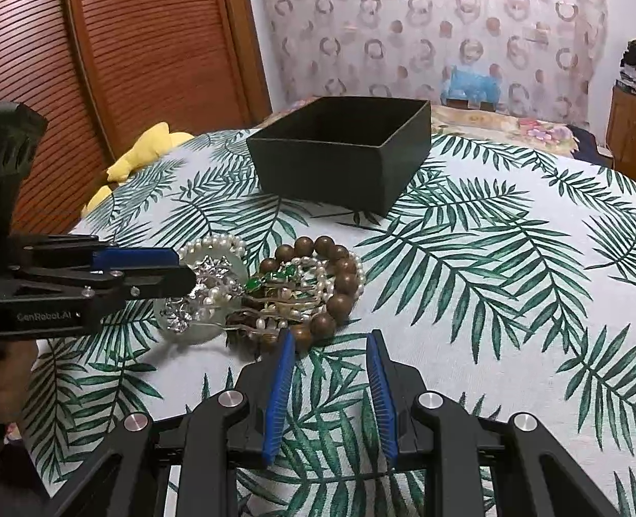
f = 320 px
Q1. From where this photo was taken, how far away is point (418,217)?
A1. The depth is 0.228 meters.

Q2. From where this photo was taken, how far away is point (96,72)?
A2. The depth is 0.680 meters.

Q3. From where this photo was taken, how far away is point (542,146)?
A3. The depth is 0.917 meters.

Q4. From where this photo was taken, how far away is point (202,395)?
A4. The depth is 0.151 meters.

